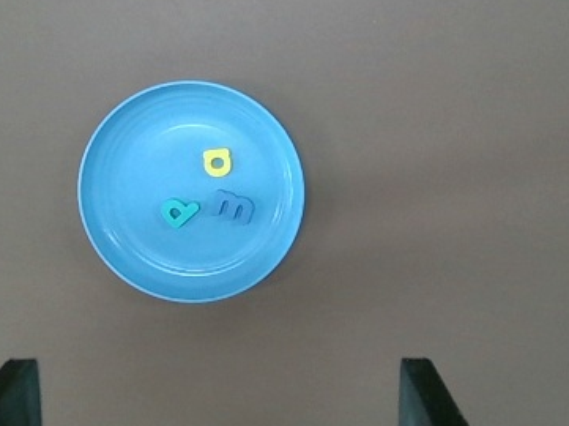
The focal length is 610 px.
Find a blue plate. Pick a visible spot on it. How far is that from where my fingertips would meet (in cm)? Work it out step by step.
Where the fingertips would meet: at (221, 372), depth ≈ 16.4 cm
Blue plate: at (189, 188), depth ≈ 55.2 cm
Forward = object depth - fingertip depth = 55.2 - 16.4 = 38.8 cm
Right of the fingertips ≈ -5.3 cm
Down from the fingertips ≈ -2.0 cm
Distance = sqrt(forward^2 + right^2 + down^2) = sqrt(38.8^2 + (-5.3)^2 + (-2.0)^2) = 39.2 cm
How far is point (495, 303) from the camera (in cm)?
57.2
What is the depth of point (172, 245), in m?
0.557
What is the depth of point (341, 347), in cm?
57.6
